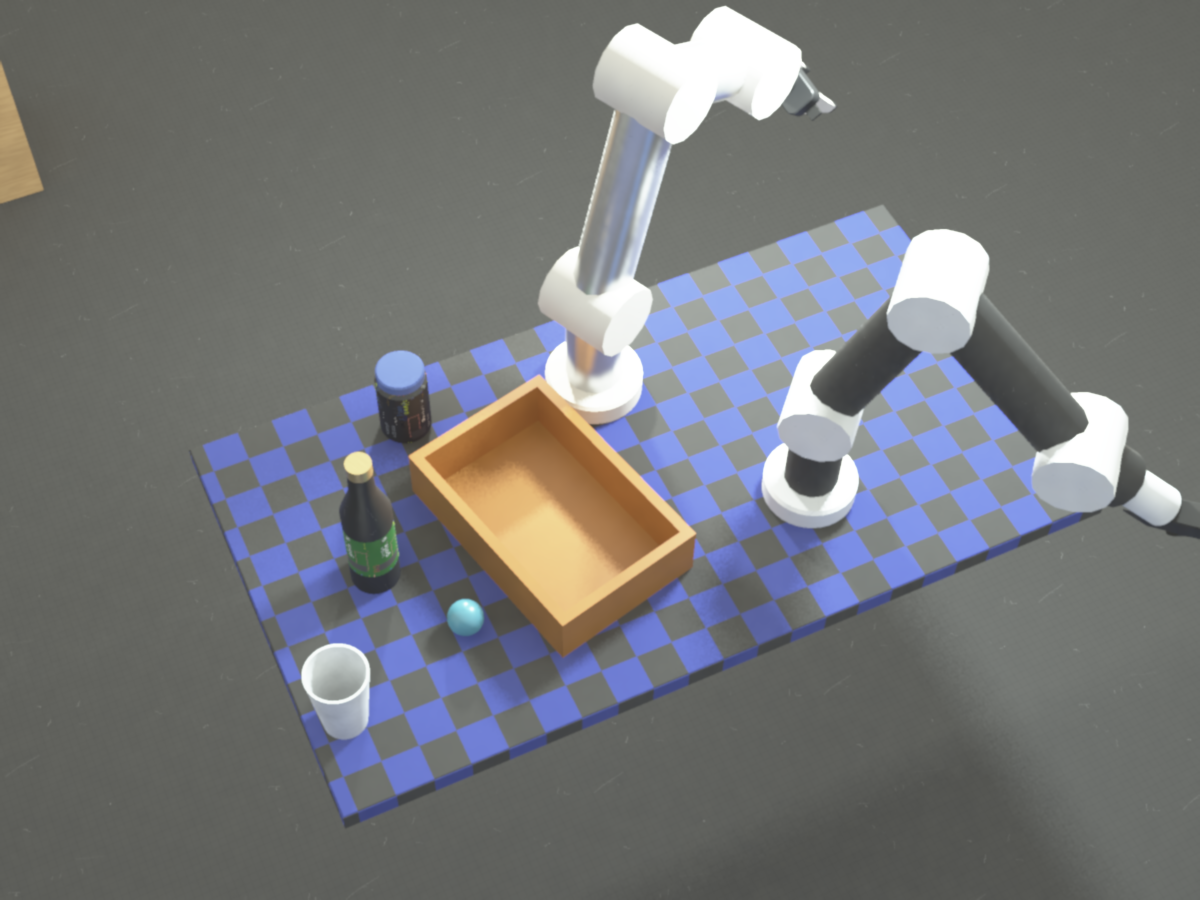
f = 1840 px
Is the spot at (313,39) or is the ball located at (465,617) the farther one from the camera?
spot at (313,39)
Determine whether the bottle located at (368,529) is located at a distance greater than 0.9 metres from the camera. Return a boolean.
true
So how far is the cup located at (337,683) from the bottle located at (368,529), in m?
0.18
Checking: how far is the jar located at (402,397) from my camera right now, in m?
2.24
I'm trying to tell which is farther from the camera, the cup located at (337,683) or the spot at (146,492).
spot at (146,492)
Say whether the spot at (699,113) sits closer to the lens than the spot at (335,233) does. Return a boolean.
true
